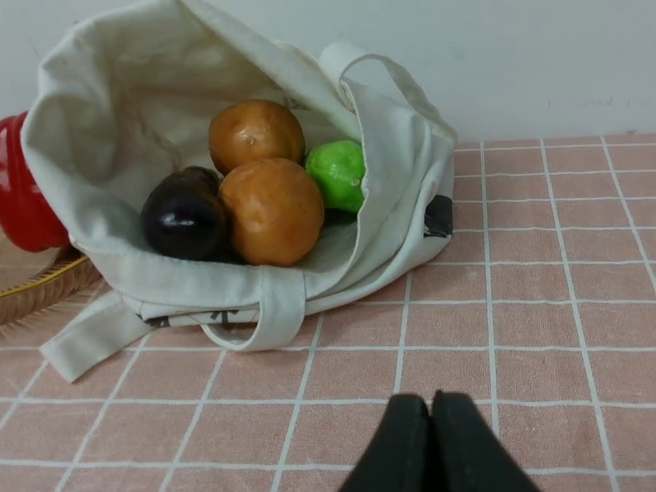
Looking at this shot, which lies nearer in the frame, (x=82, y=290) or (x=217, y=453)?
(x=217, y=453)

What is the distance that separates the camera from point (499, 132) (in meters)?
0.548

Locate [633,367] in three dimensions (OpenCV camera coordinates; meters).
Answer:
(0.147, 0.059, 0.325)

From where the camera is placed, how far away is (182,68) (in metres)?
0.435

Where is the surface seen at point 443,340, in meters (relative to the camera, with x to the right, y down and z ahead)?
(0.059, 0.049, 0.355)

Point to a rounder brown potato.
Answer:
(256, 135)

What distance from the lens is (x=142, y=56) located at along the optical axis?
419 millimetres

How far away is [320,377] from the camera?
34.2cm

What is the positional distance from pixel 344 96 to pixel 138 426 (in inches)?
8.29

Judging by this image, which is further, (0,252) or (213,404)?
(0,252)

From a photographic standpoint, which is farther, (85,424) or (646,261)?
(646,261)

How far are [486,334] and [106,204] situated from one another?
0.209 meters

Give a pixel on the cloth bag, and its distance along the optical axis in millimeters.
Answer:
(123, 119), 428 millimeters

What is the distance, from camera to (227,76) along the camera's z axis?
441 millimetres

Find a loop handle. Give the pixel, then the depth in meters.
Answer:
(262, 314), 0.348 meters

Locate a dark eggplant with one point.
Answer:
[183,216]

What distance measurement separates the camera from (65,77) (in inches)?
15.13

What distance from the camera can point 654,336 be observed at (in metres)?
0.342

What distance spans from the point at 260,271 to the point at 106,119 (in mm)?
127

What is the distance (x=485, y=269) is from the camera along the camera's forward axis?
1.321 feet

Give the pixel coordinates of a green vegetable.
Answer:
[339,175]

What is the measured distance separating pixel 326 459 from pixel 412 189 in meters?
0.159
